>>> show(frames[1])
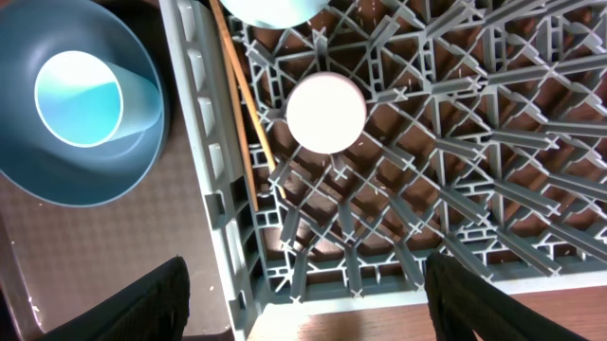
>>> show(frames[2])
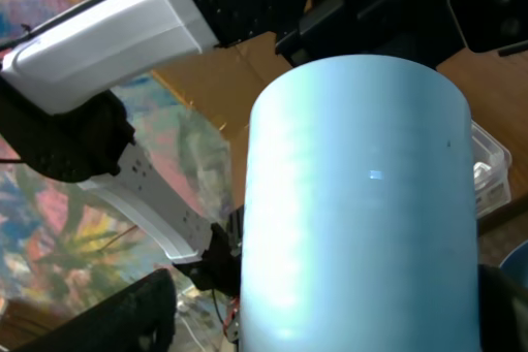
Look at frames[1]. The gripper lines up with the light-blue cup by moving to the left.
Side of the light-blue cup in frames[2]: right.
